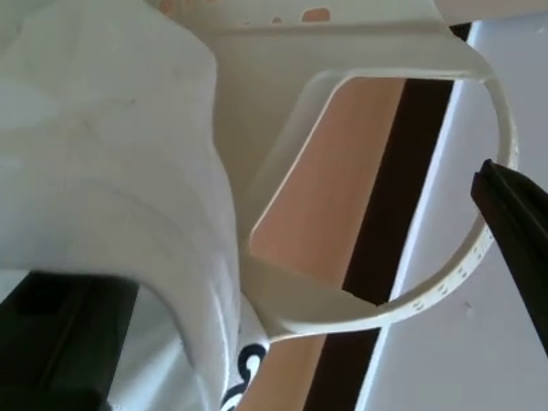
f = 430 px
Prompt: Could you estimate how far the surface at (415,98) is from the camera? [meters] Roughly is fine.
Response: The surface at (415,98) sits about 0.71m away.

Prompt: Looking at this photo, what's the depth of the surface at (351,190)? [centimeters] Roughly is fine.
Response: Maybe 71cm.

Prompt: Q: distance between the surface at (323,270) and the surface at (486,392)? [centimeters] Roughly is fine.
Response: Around 28cm.

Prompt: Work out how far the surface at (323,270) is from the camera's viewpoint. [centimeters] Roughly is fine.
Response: I'd estimate 70cm.

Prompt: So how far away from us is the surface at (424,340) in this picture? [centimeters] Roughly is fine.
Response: 60cm, roughly.

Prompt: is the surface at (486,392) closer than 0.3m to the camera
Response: No.

